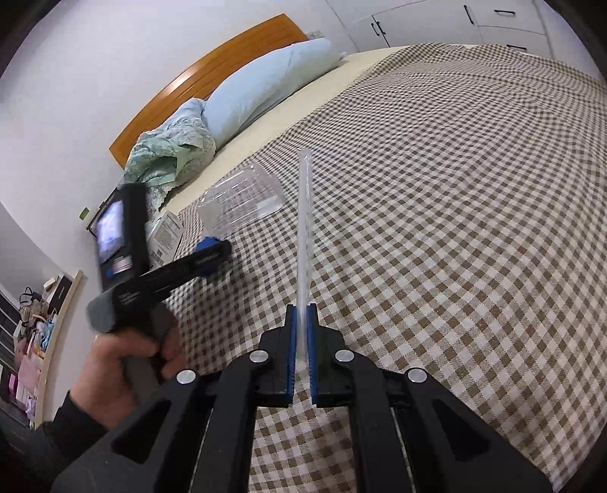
The distance from the surface at (191, 332) to the surface at (173, 70) is 1902mm.
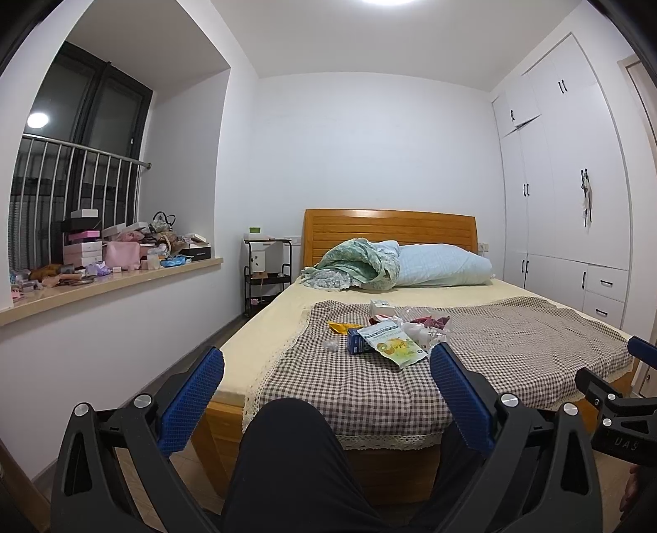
The distance from the surface at (249, 272) to the surface at (322, 205) is 940mm.
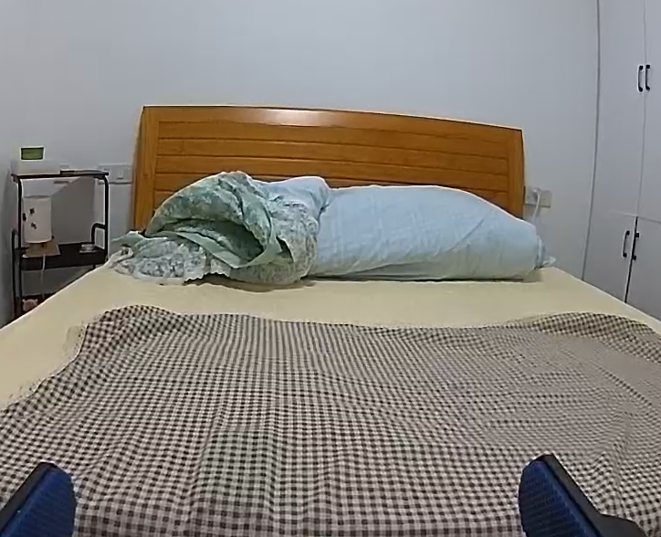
The distance from the surface at (292, 158) to the surface at (99, 226) is 903mm.
